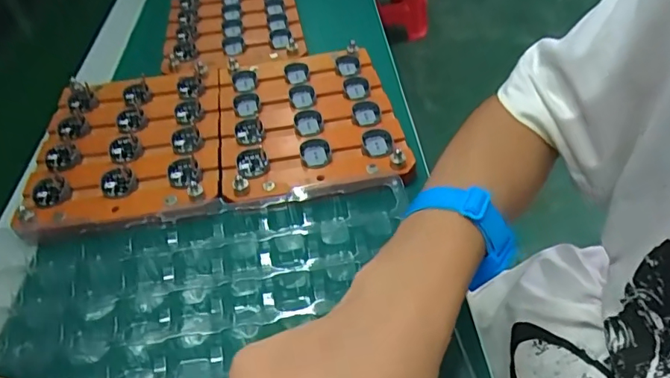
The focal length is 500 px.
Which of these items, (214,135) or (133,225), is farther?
(214,135)

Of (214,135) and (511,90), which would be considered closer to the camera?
(511,90)

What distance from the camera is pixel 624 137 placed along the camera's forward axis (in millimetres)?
279

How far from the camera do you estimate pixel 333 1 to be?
852 millimetres

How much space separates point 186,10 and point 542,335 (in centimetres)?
50.2

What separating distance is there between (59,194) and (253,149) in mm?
147

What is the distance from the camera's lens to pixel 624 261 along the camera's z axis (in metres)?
0.33

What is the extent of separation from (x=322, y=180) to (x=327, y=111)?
0.09 m

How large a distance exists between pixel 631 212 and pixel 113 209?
13.58 inches

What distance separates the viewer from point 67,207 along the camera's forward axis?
1.193 feet

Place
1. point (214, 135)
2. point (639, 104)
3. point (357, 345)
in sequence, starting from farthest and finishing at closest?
point (214, 135) → point (639, 104) → point (357, 345)

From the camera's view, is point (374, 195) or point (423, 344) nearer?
point (423, 344)

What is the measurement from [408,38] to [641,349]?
1960 millimetres

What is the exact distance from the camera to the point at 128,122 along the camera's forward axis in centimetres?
43.1

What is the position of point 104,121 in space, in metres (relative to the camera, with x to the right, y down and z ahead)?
(-0.204, -0.060, 0.439)

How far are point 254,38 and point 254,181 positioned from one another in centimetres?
22.4

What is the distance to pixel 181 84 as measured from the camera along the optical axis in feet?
1.51

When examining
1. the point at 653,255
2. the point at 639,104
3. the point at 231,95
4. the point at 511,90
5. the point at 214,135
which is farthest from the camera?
the point at 231,95

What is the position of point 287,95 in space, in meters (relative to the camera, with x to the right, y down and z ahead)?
(-0.043, -0.085, 0.448)

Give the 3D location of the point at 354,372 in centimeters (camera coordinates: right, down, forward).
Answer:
(0.8, 7.2, 19.5)

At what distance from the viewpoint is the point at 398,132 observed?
16.09 inches

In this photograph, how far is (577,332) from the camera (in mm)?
392

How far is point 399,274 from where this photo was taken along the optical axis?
0.748 feet
